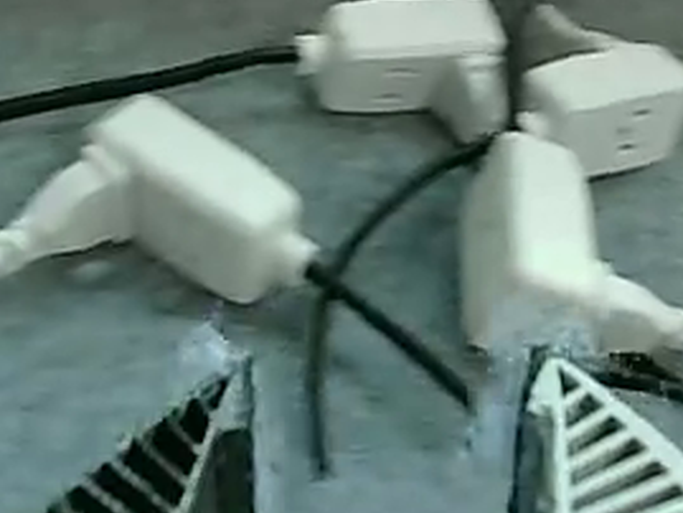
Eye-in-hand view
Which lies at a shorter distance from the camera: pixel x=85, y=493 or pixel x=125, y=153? pixel x=85, y=493
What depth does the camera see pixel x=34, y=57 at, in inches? 12.5 inches
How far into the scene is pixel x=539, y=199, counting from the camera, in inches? 10.3 inches
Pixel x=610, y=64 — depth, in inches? 12.3 inches
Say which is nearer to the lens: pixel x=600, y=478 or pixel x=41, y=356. pixel x=600, y=478
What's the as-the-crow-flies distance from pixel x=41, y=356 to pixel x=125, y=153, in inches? 1.9 inches
